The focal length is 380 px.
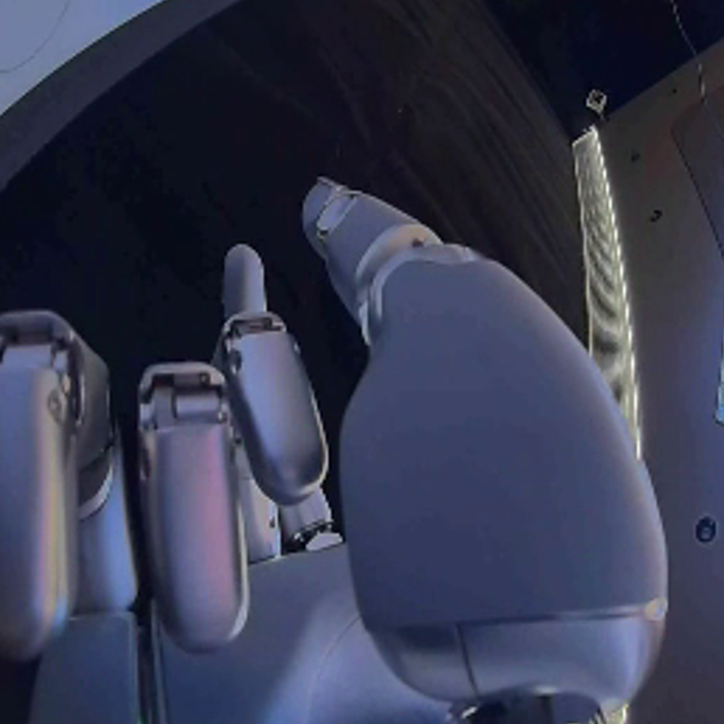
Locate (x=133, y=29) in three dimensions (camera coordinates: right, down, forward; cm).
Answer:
(-20.1, -23.3, 24.1)

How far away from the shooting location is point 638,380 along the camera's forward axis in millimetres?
1641

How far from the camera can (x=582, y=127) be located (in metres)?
2.560

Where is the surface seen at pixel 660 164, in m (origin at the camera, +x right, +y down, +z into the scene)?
(2.001, -1.004, 1.910)

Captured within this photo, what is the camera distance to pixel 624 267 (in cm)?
194.1

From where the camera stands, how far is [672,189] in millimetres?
1790

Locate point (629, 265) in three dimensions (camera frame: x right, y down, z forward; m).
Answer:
(1.616, -0.437, 1.912)

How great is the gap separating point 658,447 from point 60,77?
82.26 inches

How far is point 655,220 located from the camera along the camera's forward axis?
1.842 metres

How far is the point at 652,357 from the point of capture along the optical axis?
1616mm

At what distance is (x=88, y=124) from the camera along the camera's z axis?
238mm

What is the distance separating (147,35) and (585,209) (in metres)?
2.784

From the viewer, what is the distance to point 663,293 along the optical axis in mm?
1668

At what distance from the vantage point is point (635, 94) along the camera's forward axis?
7.389 feet
